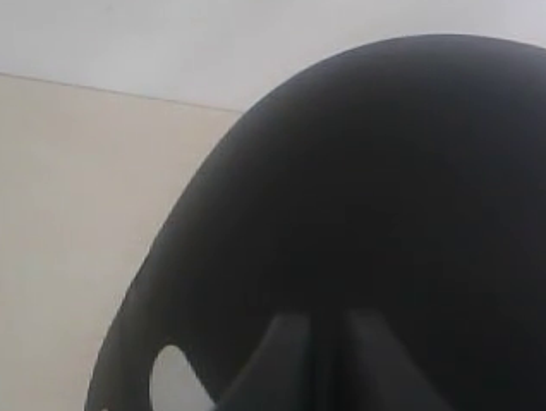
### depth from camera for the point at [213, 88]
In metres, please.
0.866

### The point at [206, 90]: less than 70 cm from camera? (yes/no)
No.

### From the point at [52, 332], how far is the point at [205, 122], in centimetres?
35.6

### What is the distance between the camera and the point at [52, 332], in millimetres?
581

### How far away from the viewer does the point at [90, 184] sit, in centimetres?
70.6

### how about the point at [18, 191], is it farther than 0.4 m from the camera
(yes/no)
Yes.

